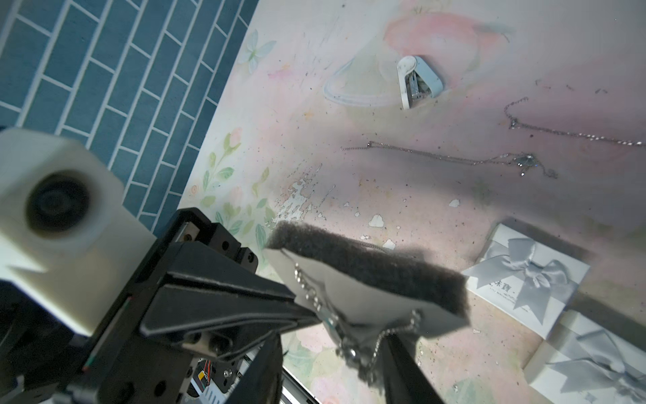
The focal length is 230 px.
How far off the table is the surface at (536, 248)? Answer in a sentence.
Measured up from the table, the surface at (536, 248) is at 1.9 centimeters.
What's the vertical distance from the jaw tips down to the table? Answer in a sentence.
To bring its tips level with the table, the hand must descend 22.4 centimeters.
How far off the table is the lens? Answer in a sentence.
The lens's height over the table is 31.7 centimeters.
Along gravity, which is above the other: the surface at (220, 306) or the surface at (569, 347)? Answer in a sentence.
The one that's higher is the surface at (220, 306).
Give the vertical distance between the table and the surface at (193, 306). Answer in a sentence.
Relative to the table, the height of the surface at (193, 306) is 24.6 centimeters.
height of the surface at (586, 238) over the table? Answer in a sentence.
The surface at (586, 238) is 0.0 centimeters above the table.
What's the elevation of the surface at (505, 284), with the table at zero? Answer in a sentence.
The surface at (505, 284) is 2.6 centimeters above the table.
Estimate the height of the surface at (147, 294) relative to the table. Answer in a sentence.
The surface at (147, 294) is 25.8 centimeters above the table.
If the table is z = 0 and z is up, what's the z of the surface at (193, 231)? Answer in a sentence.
The surface at (193, 231) is 23.4 centimeters above the table.
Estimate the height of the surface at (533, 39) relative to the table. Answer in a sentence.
Relative to the table, the height of the surface at (533, 39) is 0.0 centimeters.
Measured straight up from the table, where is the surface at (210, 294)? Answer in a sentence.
Relative to the table, the height of the surface at (210, 294) is 24.0 centimeters.
